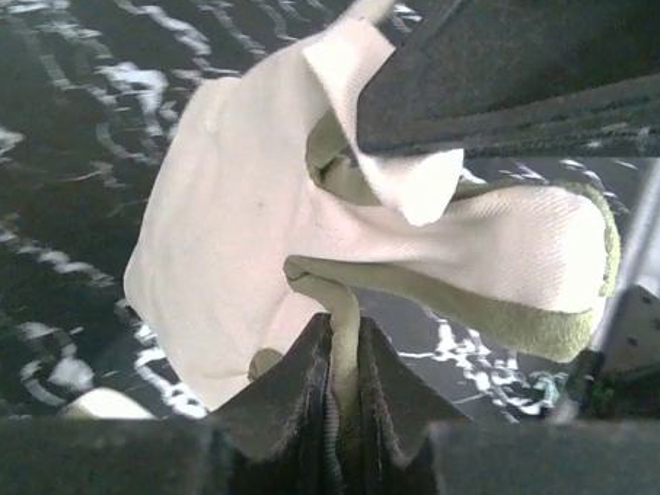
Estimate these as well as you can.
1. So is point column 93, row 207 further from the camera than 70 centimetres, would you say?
no
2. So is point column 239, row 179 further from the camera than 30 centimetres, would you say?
no
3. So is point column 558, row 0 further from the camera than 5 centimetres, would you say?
yes
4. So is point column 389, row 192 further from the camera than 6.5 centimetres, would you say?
yes
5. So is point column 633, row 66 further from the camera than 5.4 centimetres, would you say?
yes
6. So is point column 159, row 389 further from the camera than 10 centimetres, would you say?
yes
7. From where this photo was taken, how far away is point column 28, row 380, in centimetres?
approximately 28.9 centimetres
